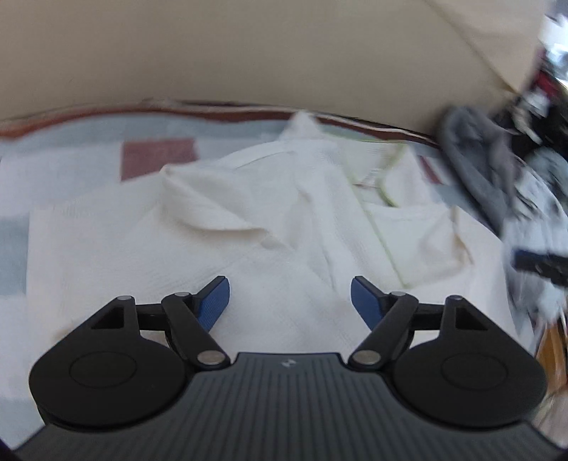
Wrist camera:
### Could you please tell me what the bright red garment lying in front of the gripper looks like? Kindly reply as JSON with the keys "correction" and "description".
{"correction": "The garment in front of the gripper is not bright red; it is white or cream.", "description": "It is a pale, crumpled piece of clothing spread out with soft folds."}

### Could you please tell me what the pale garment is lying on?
A patchwork cloth

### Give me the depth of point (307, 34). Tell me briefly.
Roughly 24.2 cm from the viewpoint.

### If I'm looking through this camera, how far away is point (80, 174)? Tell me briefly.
Looks like 16.1 cm.

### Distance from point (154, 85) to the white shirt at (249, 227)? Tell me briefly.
Roughly 19.5 cm.

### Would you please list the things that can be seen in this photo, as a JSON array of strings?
["pale crumpled garment", "patchwork cloth with pale blue and dull red patches", "plain beige surface in the background", "blurry pile of grey and dark fabric at the right", "black gripper with blue pads"]

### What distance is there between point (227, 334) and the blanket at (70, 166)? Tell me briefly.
Just about 18.3 cm.

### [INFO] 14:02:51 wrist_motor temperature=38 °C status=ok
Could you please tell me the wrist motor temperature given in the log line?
38 °C

